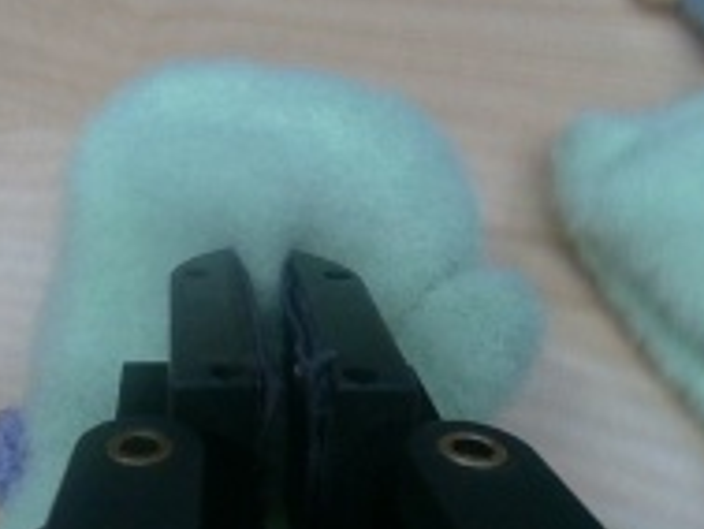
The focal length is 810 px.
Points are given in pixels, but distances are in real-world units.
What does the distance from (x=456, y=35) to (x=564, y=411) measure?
4.18 inches

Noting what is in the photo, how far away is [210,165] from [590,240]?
9.6cm

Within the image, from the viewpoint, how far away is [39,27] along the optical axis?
8.69 inches

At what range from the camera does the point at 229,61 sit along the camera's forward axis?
0.217 meters

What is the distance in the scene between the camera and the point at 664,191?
172mm

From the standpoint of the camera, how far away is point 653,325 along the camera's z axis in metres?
0.175

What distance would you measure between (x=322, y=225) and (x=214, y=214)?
14 millimetres

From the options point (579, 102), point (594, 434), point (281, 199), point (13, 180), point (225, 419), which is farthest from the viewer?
point (579, 102)

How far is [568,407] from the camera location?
0.169m

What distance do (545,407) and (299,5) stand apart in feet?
0.421

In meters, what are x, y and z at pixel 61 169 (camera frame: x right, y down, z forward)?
(-0.072, -0.024, 0.193)

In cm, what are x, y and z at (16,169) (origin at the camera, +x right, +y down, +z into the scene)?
(-8.4, -2.4, 19.3)

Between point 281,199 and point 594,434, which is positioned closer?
point 281,199

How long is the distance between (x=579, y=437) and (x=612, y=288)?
0.105 feet

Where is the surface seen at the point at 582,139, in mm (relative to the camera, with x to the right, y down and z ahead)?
(46, -26, 183)

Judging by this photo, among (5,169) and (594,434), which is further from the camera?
(5,169)

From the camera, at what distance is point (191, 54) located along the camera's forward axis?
8.54 inches

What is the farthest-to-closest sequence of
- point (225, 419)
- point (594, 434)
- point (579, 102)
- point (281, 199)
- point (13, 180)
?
point (579, 102), point (13, 180), point (594, 434), point (281, 199), point (225, 419)

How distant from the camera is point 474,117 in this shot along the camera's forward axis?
0.687ft

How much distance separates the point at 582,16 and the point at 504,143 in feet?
0.163

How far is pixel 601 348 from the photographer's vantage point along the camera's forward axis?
17.7cm

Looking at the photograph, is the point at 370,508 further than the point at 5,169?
No

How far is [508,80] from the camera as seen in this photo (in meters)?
0.217
